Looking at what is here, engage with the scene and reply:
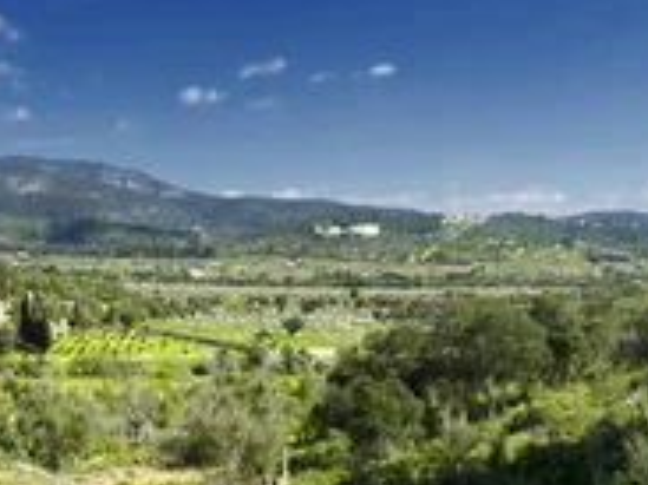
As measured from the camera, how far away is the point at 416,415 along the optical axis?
129 ft

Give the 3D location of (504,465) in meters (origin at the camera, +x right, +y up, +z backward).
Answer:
(6.72, -8.30, -36.06)

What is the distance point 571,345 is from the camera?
2224 inches

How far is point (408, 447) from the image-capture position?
39994mm

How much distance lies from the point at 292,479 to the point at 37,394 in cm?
2521

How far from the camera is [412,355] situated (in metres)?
48.3

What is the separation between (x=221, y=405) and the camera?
37483 mm

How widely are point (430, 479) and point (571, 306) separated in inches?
1204

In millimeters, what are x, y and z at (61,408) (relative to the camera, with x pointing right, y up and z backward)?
(-14981, -9543, -56149)

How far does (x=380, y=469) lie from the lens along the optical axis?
3757 centimetres

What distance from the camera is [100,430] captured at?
60.9m

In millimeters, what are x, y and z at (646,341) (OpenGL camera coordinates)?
(18218, -5613, -54959)

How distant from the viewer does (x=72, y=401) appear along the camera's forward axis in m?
60.7

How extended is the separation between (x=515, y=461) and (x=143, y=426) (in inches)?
1328

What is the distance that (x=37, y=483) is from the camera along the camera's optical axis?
36.3m

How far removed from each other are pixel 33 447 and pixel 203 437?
21.6 meters
